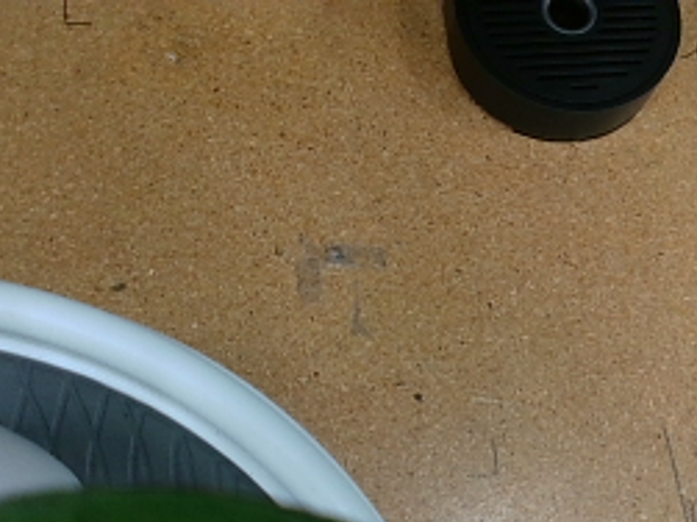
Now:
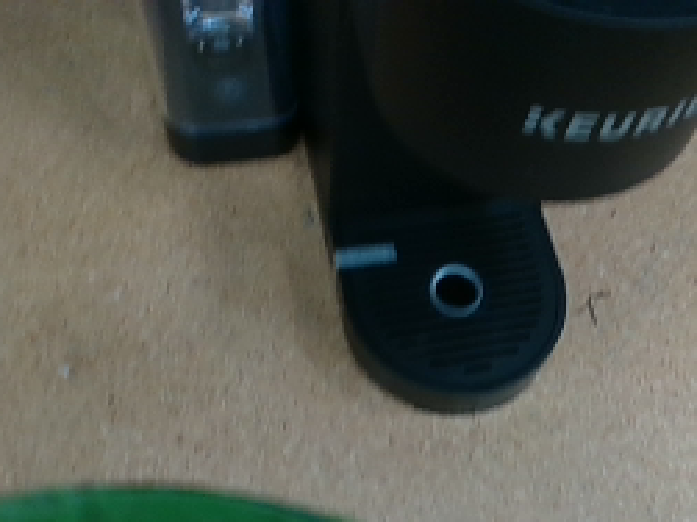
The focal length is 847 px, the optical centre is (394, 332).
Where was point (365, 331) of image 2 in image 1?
[474, 40]
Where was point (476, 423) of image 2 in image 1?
[573, 151]
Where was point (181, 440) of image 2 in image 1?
[284, 135]
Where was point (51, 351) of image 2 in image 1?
[159, 37]
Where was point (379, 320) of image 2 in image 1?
[489, 31]
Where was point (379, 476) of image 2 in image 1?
[473, 189]
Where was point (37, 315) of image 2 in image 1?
[145, 1]
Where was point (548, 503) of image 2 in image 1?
[637, 231]
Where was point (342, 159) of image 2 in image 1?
out of view
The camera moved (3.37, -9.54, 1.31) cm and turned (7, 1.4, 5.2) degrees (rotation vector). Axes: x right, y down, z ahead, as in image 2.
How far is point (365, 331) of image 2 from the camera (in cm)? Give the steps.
Match in image 1: (474, 40)
Lens distortion: small
Corrected for the turn = (474, 40) rotated by (-7, -1.4, -5.2) degrees = (430, 147)
Parallax in y = 147 - 331 = -184 px
Pixels from centre = 147 - 332 = -185 px
Depth = (focal length × move down - pixels from centre × move ahead) / parallax = (847 × (-9.54) - (-185) × 1.31) / (-184) = (-8080.38 - (-242.35)) / (-184) = -7838.03 / (-184) = 42.6 cm
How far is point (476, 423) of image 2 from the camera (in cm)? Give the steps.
Match in image 1: (573, 151)
Lens distortion: small
Corrected for the turn = (573, 151) rotated by (-7, -1.4, -5.2) degrees = (536, 243)
Parallax in y = 243 - 423 = -180 px
Pixels from centre = 243 - 332 = -89 px
Depth = (focal length × move down - pixels from centre × move ahead) / parallax = (847 × (-9.54) - (-89) × 1.31) / (-180) = (-8080.38 - (-116.59)) / (-180) = -7963.79 / (-180) = 44.2 cm
